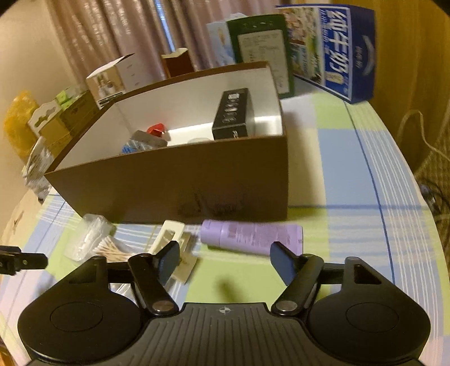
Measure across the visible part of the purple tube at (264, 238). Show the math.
Real span ≈ 11.1 cm
Edge pixels: (200, 235), (302, 240)
Apparent span = √((302 − 200)² + (240 − 235)²) = 102 px
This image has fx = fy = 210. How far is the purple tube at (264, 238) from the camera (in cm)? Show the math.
Distance from the camera = focal length × real span / apparent span = 210 × 11.1 / 102 = 22.9 cm
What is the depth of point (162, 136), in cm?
41.1
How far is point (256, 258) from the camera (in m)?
0.216
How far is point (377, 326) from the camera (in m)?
0.039
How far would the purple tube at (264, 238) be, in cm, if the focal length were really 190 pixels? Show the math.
Distance from the camera = focal length × real span / apparent span = 190 × 11.1 / 102 = 20.7 cm
